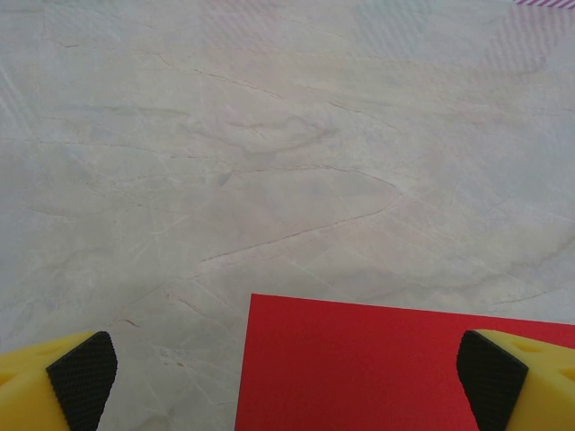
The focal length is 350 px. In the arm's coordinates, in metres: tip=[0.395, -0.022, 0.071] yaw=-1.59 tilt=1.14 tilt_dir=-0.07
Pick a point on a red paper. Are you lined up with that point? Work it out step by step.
Red paper: at (330, 365)
Where the gripper would land if lowered straight down: (269, 397)
Offset right in the picture ≈ 0.025 m
Offset up in the picture ≈ 0.011 m
Picture right, in the arm's axes = (cos(yaw), sin(yaw)) = (cos(-1.59), sin(-1.59)) = (-0.019, -1.000)
Picture up, in the arm's axes = (-sin(yaw), cos(yaw)) = (1.000, -0.019)
Move = offset right × picture right + offset up × picture up = 0.025 × (-0.019, -1.000) + 0.011 × (1.000, -0.019) = (0.011, -0.025) m
Target = tip + move = (0.395, -0.022) + (0.011, -0.025) = (0.406, -0.047) m
Distance to move = √(0.011² + (-0.025)²) = 0.027 m
Lined up (within 0.02 m)? 0.027 ≥ 0.02, so no
